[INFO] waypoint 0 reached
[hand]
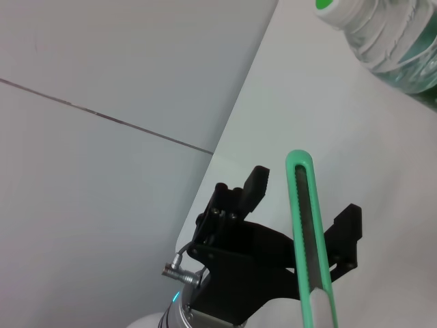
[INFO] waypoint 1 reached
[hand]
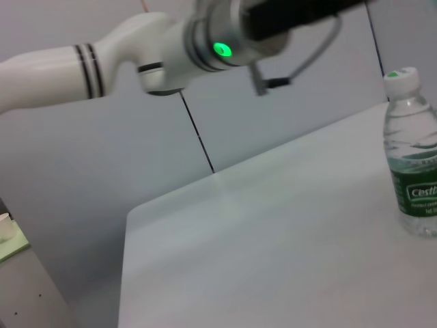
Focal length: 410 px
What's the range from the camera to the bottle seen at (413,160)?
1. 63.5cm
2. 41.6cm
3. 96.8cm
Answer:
2. 41.6cm
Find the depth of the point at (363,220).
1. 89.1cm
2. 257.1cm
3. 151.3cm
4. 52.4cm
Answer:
4. 52.4cm
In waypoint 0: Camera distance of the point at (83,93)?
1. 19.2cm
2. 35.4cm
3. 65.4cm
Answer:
3. 65.4cm
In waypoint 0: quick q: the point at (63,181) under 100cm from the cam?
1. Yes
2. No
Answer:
1. Yes
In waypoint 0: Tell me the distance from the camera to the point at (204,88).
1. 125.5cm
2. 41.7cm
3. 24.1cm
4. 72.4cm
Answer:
4. 72.4cm
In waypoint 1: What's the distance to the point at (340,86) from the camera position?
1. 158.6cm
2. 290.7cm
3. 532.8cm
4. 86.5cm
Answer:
4. 86.5cm
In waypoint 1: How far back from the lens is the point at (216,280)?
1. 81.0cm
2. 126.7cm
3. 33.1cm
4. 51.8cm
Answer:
4. 51.8cm
